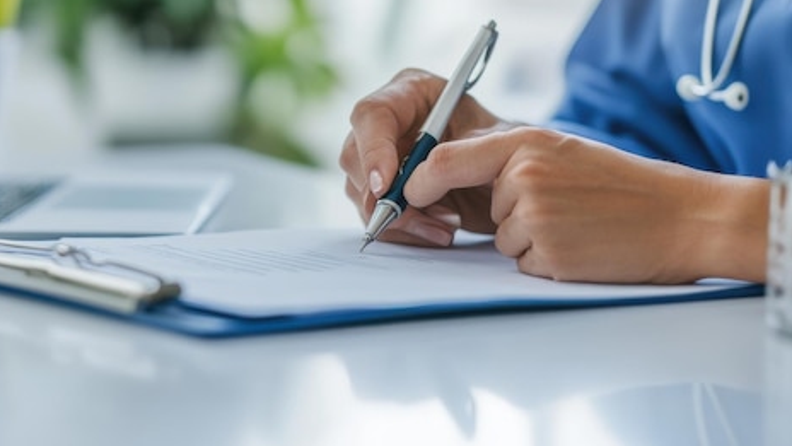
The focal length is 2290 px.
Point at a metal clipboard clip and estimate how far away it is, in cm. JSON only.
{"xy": [58, 274], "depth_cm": 91.7}
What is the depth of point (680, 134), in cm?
129.0
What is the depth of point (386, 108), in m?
1.094
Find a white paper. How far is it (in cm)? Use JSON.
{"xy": [350, 275], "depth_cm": 95.3}
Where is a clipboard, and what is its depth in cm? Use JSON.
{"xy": [185, 306], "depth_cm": 89.5}
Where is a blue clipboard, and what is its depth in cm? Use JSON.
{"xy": [267, 325], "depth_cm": 87.4}
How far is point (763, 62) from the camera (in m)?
1.187
